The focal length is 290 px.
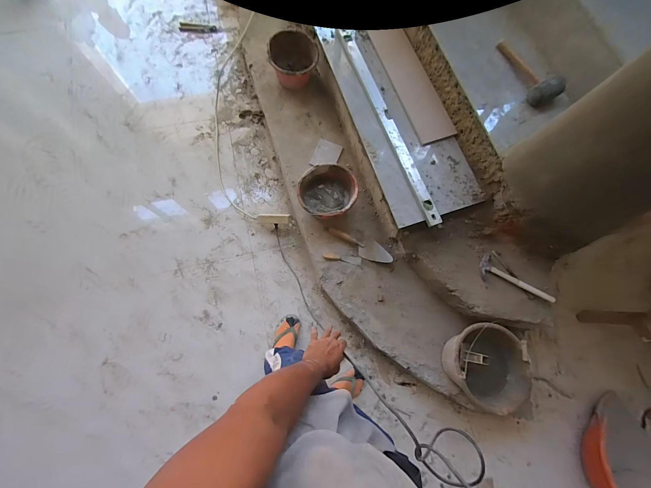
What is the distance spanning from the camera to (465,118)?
3.610 ft

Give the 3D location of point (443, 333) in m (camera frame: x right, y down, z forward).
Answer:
(0.491, 0.372, 1.197)

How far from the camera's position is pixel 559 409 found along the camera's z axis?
1270 millimetres

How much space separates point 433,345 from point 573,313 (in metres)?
0.78

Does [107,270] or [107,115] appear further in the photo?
[107,115]

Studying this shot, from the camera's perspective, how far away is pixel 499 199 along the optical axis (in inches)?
42.91

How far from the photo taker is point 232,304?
1374 mm

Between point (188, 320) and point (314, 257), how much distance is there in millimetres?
649

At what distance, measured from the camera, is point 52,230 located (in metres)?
1.41

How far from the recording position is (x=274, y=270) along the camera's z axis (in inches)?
55.55

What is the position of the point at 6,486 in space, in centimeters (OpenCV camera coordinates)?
(-139.7, 106.3, 126.2)

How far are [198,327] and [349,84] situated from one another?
4.166 feet

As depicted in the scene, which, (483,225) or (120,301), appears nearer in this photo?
(483,225)

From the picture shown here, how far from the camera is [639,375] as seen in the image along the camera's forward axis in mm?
1340

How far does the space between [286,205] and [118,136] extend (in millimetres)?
943

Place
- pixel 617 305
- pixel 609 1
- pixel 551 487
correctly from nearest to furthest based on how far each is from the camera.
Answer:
pixel 609 1 < pixel 551 487 < pixel 617 305

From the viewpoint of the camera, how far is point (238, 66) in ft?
5.31

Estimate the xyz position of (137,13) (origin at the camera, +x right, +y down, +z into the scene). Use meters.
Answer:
(-1.070, -1.314, 1.640)

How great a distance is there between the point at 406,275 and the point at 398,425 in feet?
2.14

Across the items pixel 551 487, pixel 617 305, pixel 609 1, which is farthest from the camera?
pixel 617 305

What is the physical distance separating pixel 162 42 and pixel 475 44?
1.61 metres

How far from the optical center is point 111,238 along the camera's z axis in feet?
4.66
